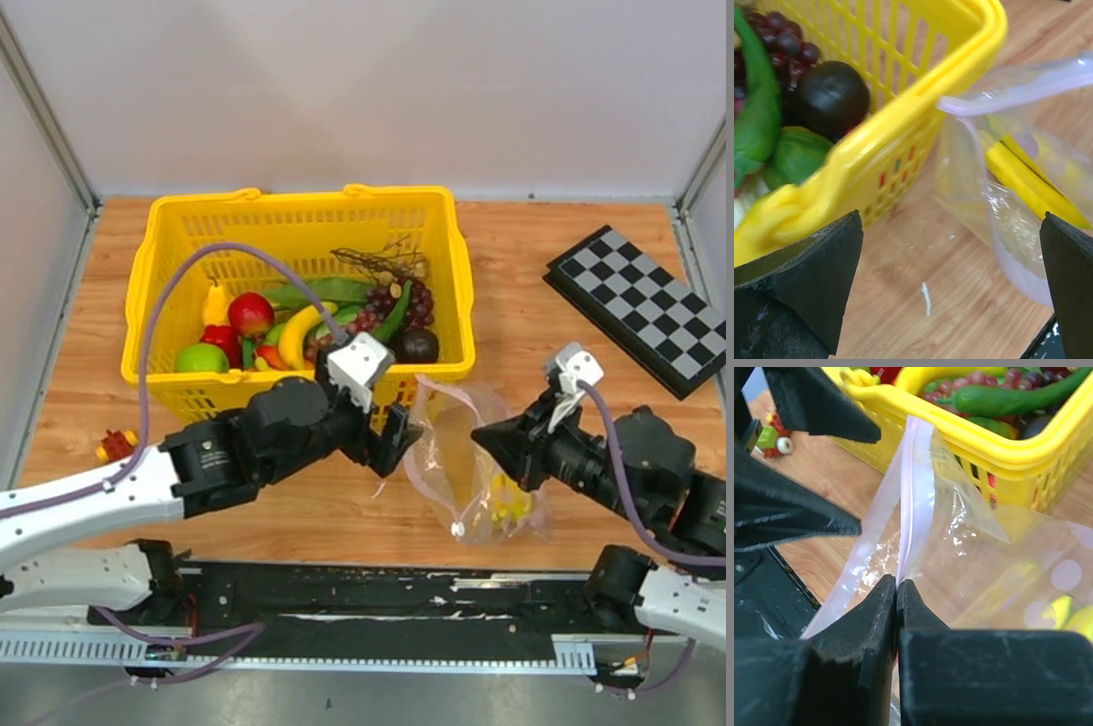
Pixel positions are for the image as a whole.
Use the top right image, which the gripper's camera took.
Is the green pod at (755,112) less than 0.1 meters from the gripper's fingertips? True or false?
False
